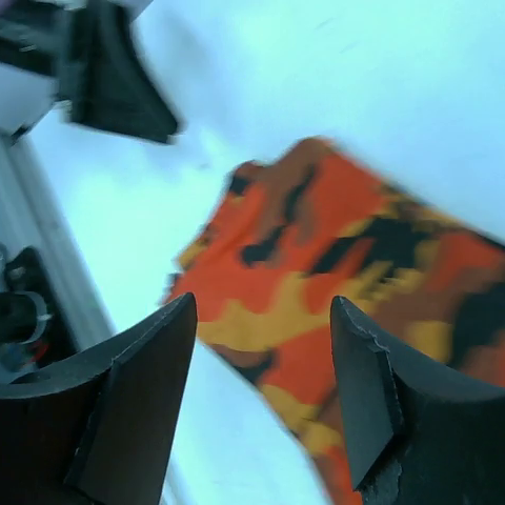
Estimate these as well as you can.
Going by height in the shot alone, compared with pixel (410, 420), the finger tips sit higher.
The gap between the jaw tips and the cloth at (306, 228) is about 24 cm.
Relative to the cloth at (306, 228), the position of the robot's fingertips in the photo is lower.
